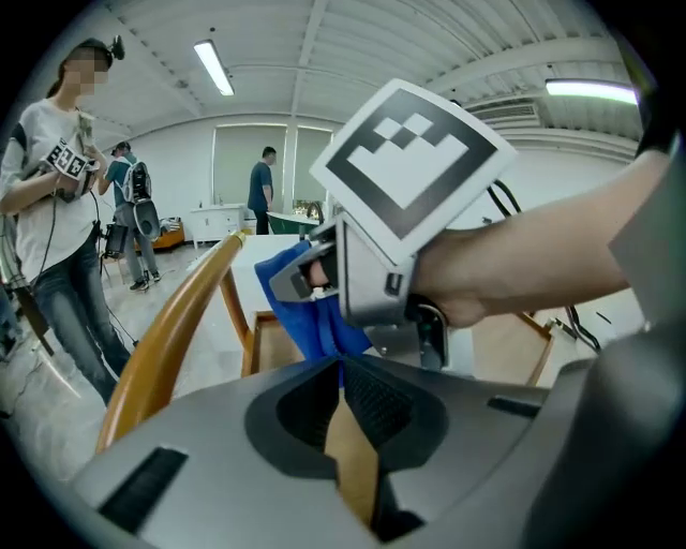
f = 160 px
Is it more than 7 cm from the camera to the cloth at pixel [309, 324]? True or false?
true
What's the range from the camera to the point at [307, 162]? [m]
3.103
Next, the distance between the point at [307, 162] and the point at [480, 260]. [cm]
400.6
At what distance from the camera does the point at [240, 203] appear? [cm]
293.9
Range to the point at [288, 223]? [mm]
2241
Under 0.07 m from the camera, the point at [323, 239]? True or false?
false
